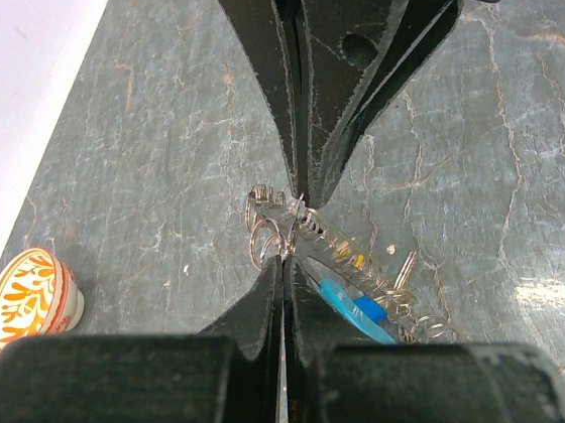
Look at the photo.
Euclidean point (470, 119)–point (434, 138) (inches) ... 1.2
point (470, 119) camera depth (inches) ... 12.3
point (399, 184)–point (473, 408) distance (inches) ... 11.9
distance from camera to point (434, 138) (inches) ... 12.6
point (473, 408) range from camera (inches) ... 1.2
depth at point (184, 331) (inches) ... 14.4
